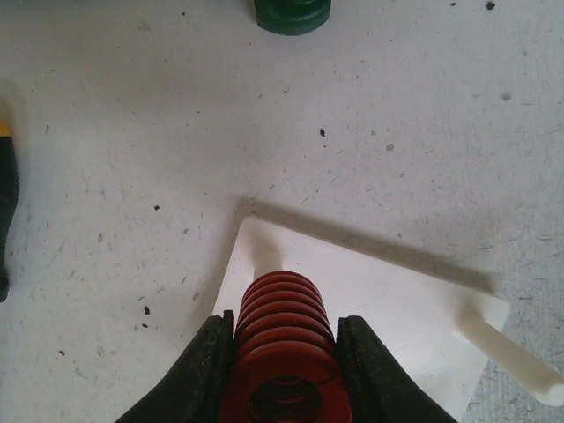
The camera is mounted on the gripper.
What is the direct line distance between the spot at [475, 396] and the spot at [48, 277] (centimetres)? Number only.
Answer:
26.5
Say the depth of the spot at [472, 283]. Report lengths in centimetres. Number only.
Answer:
20.3
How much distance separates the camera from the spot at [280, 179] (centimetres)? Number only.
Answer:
18.7
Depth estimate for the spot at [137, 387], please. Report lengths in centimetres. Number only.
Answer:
20.2
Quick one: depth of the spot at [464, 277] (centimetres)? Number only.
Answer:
20.2
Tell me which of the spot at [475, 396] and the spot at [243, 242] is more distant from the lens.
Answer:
spot at [475, 396]
